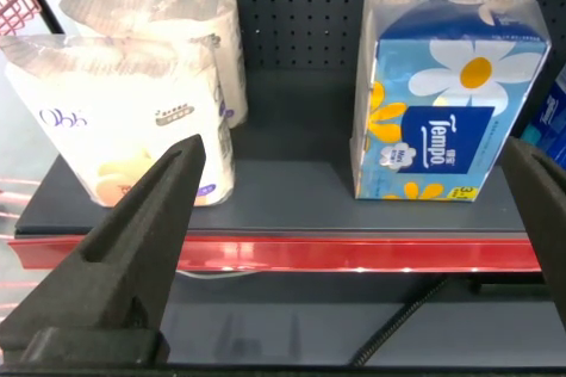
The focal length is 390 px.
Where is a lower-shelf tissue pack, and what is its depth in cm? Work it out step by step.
Location: (120, 96)
Edges: (37, 121), (224, 118)
Span in pixels = √((224 − 37)² + (121 − 118)²) = 187 px
Actual span ≈ 15.5 cm
Depth = focal length × actual span / span in pixels = 390 × 15.5 / 187 = 32.3 cm
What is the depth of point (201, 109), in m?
0.338
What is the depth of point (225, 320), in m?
0.700
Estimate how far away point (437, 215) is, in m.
0.416
